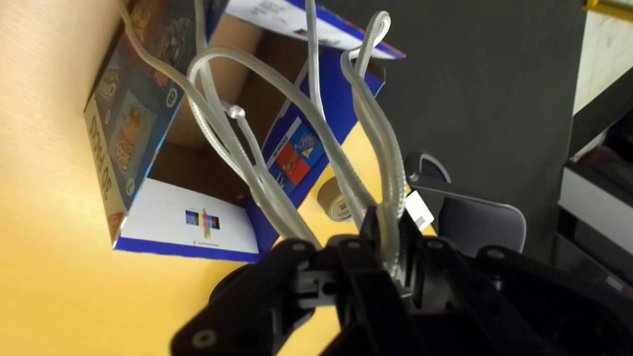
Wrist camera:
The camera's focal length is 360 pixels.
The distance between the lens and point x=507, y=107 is 97 inches.
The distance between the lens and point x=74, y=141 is 18 inches.
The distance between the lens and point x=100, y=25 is 16 inches.
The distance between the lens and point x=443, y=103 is 84 inches.
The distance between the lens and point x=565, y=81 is 103 inches.
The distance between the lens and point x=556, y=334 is 4 inches.
